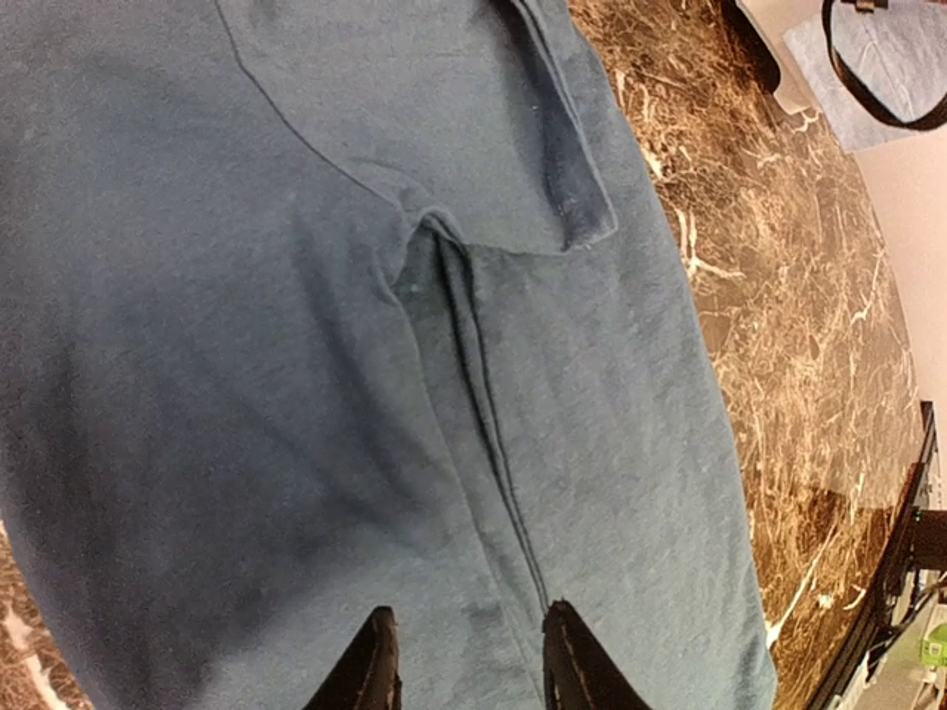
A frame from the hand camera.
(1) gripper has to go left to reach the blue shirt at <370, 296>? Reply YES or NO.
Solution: YES
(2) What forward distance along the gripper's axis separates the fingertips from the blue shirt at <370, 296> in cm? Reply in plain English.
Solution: Roughly 6.5 cm ahead of the tips.
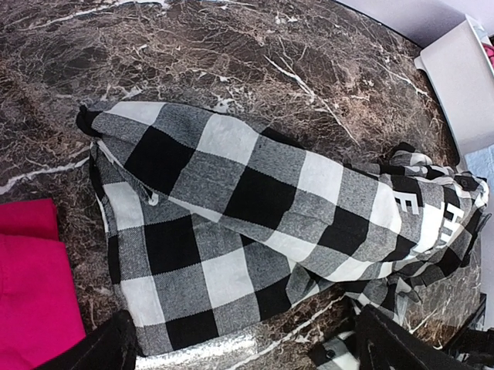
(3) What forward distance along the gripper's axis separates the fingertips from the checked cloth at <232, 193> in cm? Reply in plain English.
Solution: Roughly 10.7 cm ahead of the tips.
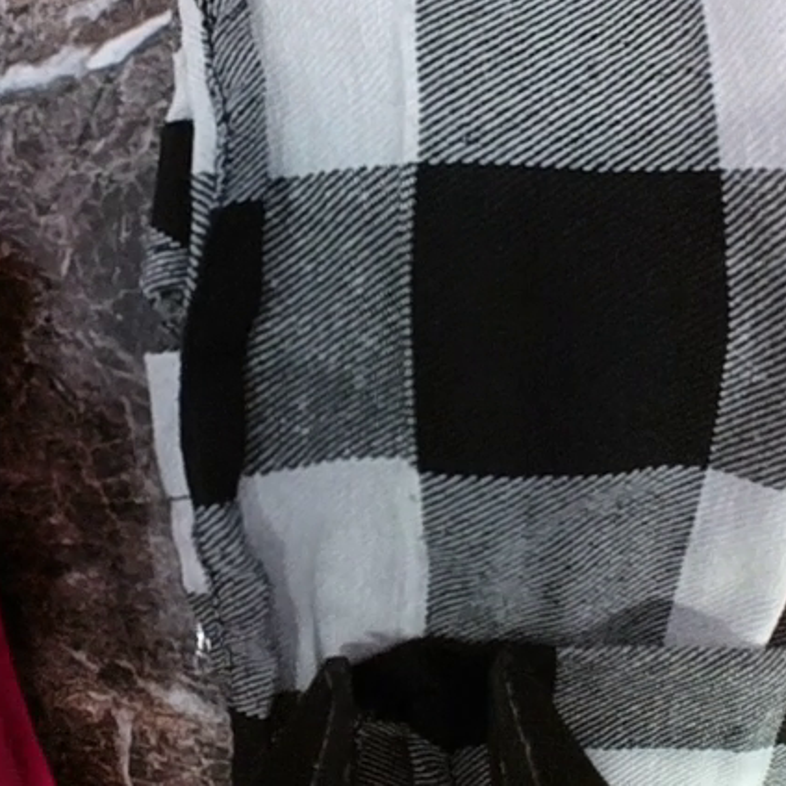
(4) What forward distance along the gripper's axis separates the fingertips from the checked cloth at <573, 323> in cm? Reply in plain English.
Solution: Roughly 1.1 cm ahead of the tips.
